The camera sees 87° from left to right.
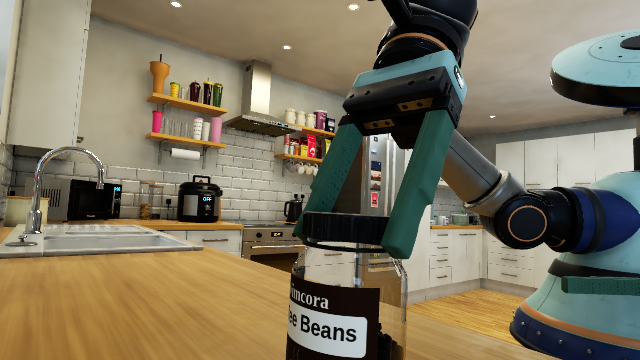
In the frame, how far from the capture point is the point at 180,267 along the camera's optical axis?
80.4cm

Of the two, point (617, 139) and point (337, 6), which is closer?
point (337, 6)

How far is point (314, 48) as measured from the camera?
2888 mm

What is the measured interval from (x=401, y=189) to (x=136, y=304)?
47.8 cm

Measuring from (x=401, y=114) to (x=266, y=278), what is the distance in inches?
22.33

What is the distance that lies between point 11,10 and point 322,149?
2763mm

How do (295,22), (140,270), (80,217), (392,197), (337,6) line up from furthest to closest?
(392,197), (295,22), (337,6), (80,217), (140,270)

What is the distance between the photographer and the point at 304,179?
12.150 feet

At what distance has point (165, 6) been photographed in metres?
2.369

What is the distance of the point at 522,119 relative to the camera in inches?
184.49

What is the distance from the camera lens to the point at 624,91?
0.576 meters

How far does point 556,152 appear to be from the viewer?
179.94 inches

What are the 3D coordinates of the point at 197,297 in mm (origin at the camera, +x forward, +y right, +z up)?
(558, -201, -193)

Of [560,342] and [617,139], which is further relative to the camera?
[617,139]

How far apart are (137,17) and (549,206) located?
290.4cm

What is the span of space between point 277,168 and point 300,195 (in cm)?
39.3

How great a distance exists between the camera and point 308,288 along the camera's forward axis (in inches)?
7.35

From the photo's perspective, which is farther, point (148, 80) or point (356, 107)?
point (148, 80)

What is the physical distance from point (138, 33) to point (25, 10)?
0.937m

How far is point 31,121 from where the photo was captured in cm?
182.6

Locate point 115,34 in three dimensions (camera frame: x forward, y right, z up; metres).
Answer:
(2.615, -1.571, 1.118)

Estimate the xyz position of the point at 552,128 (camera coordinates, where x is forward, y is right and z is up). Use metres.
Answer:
(4.921, 3.361, 0.745)

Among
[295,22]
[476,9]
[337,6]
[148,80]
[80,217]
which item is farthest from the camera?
[148,80]
